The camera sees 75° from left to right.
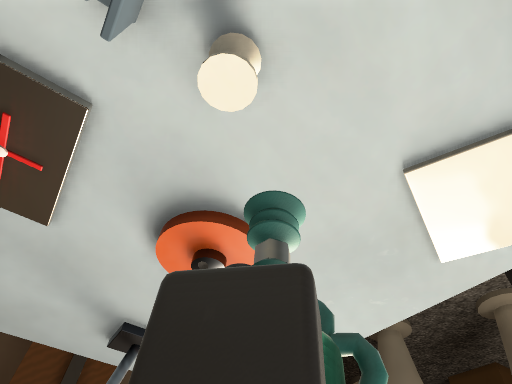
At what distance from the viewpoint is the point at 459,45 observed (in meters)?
0.285

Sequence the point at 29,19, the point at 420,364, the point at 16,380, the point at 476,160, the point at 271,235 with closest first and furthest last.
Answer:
the point at 271,235
the point at 29,19
the point at 476,160
the point at 16,380
the point at 420,364

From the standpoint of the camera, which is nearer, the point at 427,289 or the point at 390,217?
the point at 390,217

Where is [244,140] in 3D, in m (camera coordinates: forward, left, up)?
(0.363, 0.012, 0.056)

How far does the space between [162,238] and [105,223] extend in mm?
89

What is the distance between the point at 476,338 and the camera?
214.8 centimetres

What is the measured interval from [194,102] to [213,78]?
0.264ft

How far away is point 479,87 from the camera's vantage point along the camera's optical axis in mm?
307

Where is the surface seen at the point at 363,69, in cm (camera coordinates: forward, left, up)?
(30.4, -9.7, 11.1)

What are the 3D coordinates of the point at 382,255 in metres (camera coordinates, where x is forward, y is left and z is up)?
(0.473, -0.178, -0.089)

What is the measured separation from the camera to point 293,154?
37.1 centimetres

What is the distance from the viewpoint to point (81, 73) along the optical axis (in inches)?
12.83

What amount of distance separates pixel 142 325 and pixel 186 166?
428 millimetres

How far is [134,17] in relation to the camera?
0.277 metres

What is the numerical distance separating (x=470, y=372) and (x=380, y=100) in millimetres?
2920

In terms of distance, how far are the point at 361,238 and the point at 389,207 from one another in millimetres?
63

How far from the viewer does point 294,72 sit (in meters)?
0.310

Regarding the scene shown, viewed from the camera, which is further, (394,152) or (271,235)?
(394,152)

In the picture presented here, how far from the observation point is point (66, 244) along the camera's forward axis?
0.509 m

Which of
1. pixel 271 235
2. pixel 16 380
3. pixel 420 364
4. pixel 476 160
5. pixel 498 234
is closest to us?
pixel 271 235

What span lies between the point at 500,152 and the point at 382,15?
19.1 centimetres

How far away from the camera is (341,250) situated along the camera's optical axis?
472 mm

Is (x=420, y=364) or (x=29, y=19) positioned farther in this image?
(x=420, y=364)
